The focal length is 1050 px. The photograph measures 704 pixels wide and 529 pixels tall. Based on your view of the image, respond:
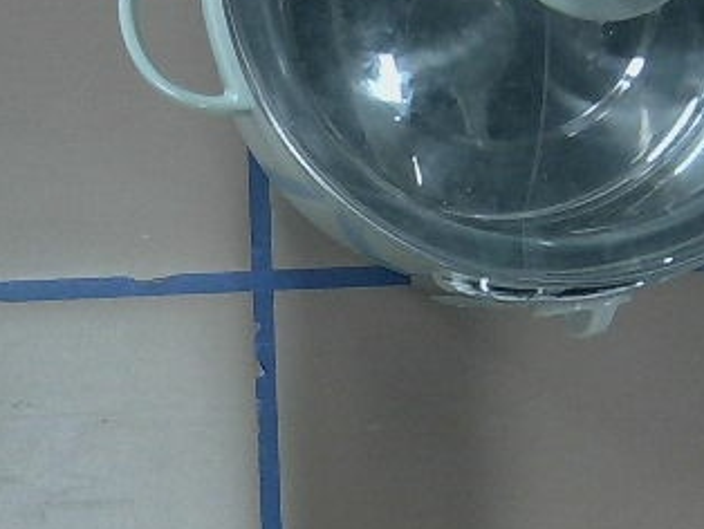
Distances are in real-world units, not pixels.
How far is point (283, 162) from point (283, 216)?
0.120 m

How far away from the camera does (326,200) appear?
37.1cm

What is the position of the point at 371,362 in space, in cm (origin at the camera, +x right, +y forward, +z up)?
(0.9, 50.1, -4.7)

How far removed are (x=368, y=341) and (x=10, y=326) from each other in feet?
0.558

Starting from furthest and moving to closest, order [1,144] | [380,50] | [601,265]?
[1,144], [380,50], [601,265]

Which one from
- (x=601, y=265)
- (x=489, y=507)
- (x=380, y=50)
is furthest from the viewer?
(x=489, y=507)

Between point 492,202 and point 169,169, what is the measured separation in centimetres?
15.0

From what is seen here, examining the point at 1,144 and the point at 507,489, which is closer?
the point at 1,144

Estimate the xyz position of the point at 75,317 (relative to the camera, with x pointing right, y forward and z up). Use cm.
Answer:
(-13.1, 48.6, -2.5)

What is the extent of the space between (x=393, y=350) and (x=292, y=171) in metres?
0.154

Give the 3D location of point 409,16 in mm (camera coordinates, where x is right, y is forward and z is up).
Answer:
(23, 443, 102)

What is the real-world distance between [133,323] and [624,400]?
238mm

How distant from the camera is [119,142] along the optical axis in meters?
0.484

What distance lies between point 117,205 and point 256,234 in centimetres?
6.6

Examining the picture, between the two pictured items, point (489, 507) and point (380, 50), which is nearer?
point (380, 50)

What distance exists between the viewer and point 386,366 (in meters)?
0.502

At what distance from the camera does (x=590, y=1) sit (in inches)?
12.94

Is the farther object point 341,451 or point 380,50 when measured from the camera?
point 341,451

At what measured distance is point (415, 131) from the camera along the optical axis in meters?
0.447

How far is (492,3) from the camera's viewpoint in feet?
1.461

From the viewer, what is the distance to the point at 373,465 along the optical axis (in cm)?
50.4

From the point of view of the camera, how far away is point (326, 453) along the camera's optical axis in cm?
50.2

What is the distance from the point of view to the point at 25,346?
0.484 meters
